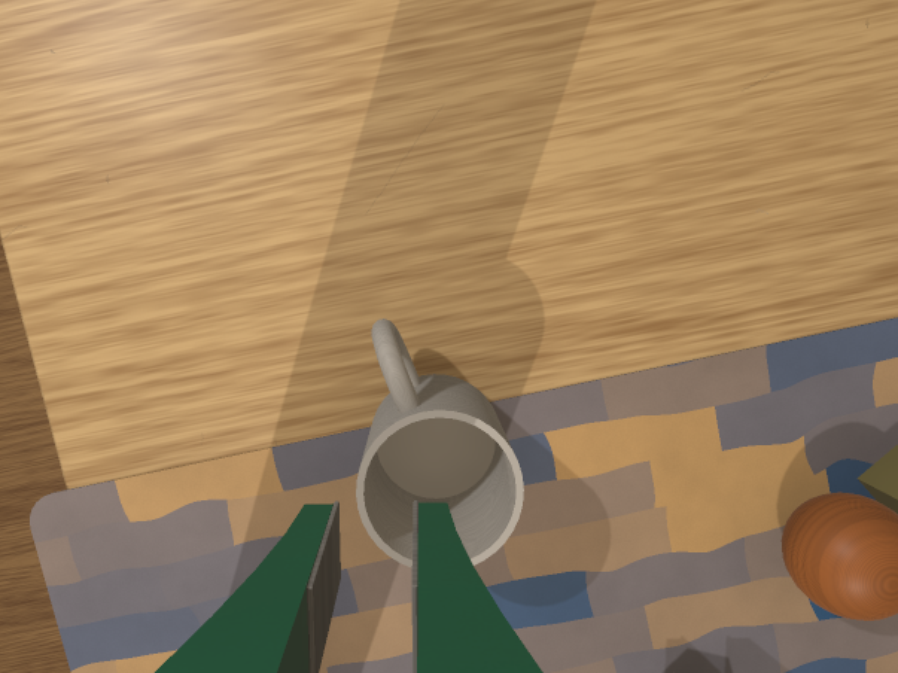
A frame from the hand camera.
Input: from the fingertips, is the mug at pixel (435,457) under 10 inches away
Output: Yes
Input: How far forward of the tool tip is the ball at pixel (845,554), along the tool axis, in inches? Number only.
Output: 5.4
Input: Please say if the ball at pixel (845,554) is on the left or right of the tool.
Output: right
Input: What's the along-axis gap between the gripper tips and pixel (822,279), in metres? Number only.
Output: 0.189
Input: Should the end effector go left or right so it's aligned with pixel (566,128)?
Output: right
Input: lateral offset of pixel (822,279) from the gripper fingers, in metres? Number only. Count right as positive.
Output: 0.210
